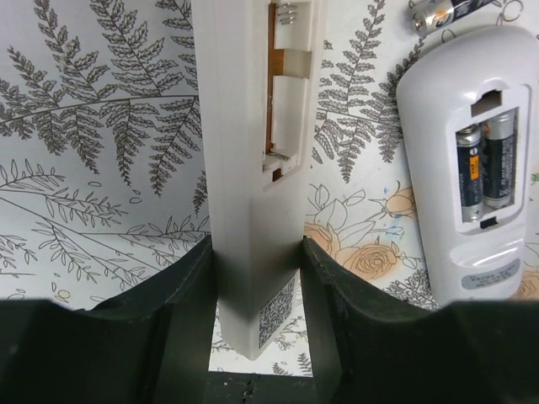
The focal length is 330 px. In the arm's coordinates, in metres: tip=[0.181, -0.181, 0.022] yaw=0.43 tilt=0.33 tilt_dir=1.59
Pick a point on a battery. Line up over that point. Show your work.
Battery: at (468, 138)
Where the gripper would land: (259, 244)
Gap right in the picture ≈ 0.073 m
Gap up in the picture ≈ 0.053 m
Picture right, in the arm's axes = (cos(yaw), sin(yaw)) = (cos(0.43), sin(0.43)) = (0.909, 0.417)
Picture up, in the arm's axes = (-sin(yaw), cos(yaw)) = (-0.417, 0.909)
Move = gap right × picture right + gap up × picture up = 0.073 × (0.909, 0.417) + 0.053 × (-0.417, 0.909) = (0.044, 0.079) m
New position = tip + move = (0.181, -0.181) + (0.044, 0.079) = (0.225, -0.102) m
Length of the move = √(0.044² + 0.079²) = 0.090 m
Already lined up (within 0.02 m)? 0.090 ≥ 0.02, so no
